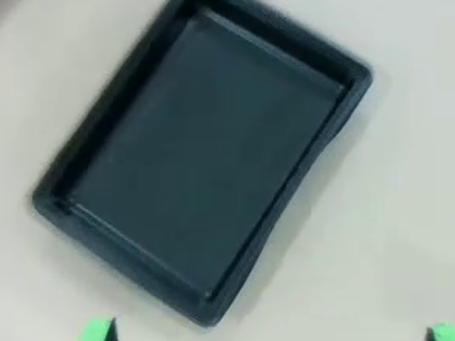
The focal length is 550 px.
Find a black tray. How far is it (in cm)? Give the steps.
Pixel: (177, 174)
Opposite edges: (118, 269), (280, 15)
Apparent size = sqrt((280 - 118)^2 + (269 - 15)^2) = 301 px
True size ≈ 18.5 cm
Distance = focal length * true size / apparent size = 550 * 18.5 / 301 = 33.8 cm
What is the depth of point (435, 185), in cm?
34.8
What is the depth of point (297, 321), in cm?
33.9
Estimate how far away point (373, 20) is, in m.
0.36
